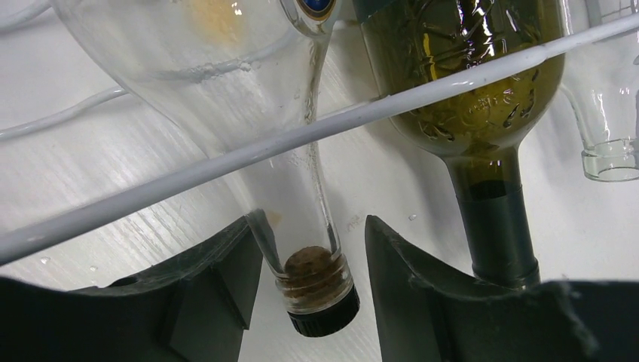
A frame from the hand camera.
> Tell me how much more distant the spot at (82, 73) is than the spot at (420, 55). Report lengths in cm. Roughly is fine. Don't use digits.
three centimetres
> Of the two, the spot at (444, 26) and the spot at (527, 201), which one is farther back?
the spot at (527, 201)
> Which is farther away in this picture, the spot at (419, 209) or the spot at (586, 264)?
the spot at (586, 264)
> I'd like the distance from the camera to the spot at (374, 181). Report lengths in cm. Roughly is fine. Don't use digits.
nineteen centimetres
